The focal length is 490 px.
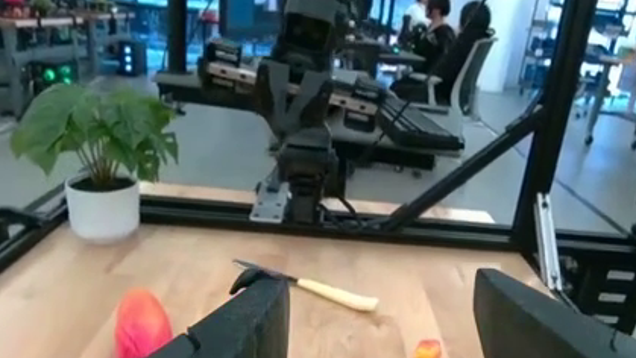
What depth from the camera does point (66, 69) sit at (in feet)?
15.488

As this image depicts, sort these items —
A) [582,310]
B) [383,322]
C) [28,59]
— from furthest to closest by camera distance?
[28,59] > [582,310] > [383,322]

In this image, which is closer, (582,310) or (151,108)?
(151,108)

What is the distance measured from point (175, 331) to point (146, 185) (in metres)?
0.429

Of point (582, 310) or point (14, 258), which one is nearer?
point (14, 258)

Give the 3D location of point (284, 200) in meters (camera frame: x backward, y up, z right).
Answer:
(-0.845, -0.038, -0.056)

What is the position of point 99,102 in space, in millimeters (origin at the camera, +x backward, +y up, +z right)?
(-602, 91, -262)

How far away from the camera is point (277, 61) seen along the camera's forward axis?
475 mm

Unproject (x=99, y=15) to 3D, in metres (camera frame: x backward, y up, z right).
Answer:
(-4.949, 1.598, -2.143)

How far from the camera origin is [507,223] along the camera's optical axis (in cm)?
83.8

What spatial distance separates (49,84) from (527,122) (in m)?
4.783

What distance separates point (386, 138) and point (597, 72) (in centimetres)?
459.2

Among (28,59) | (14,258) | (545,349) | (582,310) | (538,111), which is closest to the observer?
(545,349)

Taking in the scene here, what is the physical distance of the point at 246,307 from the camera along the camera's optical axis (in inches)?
3.34

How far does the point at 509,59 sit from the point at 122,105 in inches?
203.50

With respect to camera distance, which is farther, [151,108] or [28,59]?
[28,59]

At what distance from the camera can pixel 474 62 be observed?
3.437 metres

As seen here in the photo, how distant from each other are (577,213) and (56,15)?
4696 mm

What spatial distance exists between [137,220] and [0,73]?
15.221ft

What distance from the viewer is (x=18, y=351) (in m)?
0.477

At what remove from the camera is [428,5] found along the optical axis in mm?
4119

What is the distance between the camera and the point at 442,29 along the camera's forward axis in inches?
147.79

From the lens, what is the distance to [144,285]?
60.6 centimetres
